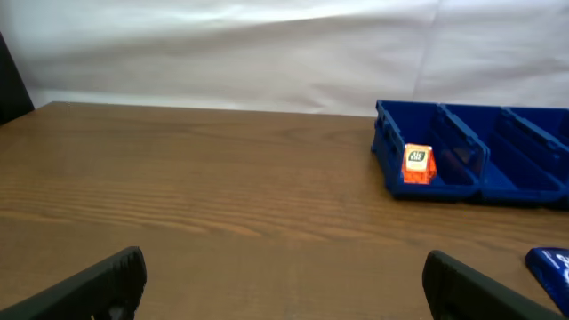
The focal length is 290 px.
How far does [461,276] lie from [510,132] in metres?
0.462

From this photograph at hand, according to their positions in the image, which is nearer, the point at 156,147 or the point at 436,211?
the point at 436,211

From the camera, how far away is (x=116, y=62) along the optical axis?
601 millimetres

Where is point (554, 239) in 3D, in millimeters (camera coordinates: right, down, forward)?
(312, 89, 324)

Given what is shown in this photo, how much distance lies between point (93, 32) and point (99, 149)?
0.871 feet

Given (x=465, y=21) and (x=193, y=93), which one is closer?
(x=465, y=21)

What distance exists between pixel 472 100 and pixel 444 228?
356 mm

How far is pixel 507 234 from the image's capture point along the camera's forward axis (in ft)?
1.082

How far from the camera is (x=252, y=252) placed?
0.306 meters

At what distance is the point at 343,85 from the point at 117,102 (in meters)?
0.500

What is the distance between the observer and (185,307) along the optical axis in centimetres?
25.3

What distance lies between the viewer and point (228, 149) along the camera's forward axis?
48.7 cm

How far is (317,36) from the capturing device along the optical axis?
0.529 metres

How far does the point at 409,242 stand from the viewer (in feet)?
1.045

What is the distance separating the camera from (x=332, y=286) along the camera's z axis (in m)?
0.272

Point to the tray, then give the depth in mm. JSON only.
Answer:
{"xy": [390, 160], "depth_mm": 386}

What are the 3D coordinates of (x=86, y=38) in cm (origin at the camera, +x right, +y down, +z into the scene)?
(-39.0, -24.9, 58.1)

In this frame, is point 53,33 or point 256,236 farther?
point 53,33
